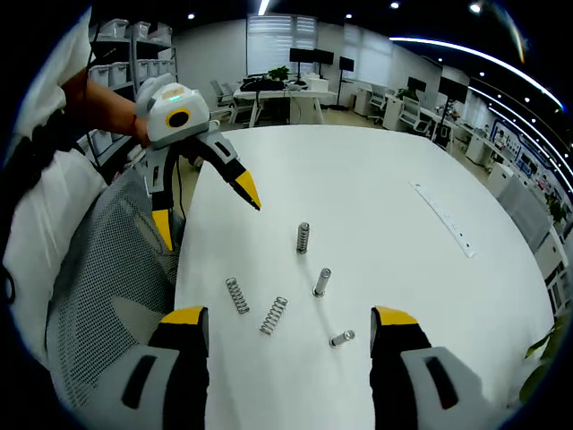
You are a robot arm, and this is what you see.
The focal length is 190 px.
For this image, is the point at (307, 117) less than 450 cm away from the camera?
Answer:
yes
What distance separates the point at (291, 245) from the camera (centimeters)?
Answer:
30.7
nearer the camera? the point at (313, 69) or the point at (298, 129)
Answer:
point at (298, 129)
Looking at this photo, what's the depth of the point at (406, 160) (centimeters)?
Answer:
57.1
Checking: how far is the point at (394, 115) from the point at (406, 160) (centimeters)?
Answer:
336.1
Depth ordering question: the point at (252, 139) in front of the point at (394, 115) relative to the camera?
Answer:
yes
